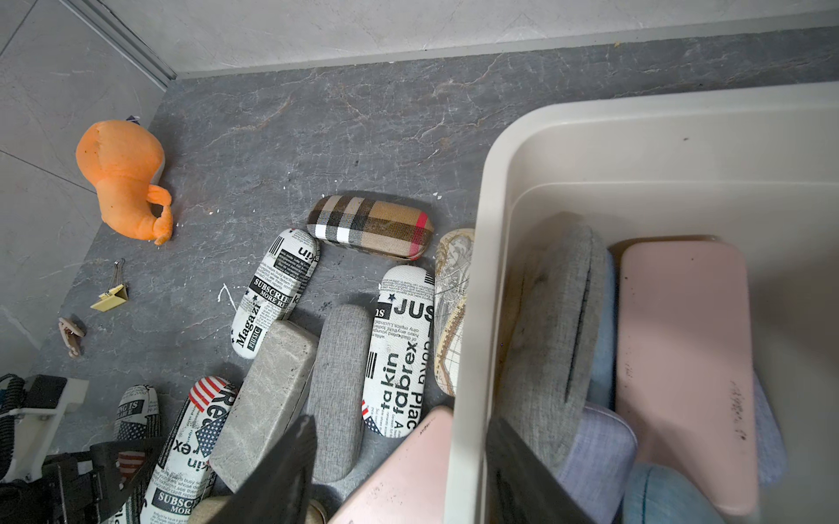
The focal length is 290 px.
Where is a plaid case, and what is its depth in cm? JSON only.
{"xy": [365, 224], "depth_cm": 33.9}
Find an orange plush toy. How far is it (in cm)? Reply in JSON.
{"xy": [120, 159], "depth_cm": 46.9}
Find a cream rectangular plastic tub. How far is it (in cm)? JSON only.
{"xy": [721, 164], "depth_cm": 16.3}
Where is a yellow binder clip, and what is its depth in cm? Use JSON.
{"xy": [115, 297], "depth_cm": 46.5}
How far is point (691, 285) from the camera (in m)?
0.21
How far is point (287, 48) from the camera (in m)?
0.53
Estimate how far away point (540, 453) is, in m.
0.16
